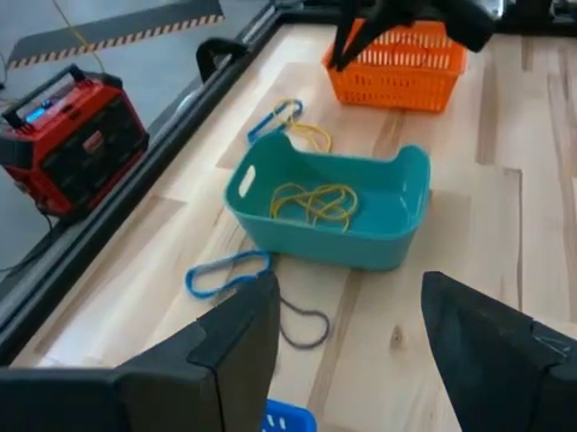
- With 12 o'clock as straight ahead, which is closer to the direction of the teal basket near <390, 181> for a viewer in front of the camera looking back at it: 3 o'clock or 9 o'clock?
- 9 o'clock
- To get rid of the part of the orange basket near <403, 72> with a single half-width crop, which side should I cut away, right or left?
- Right
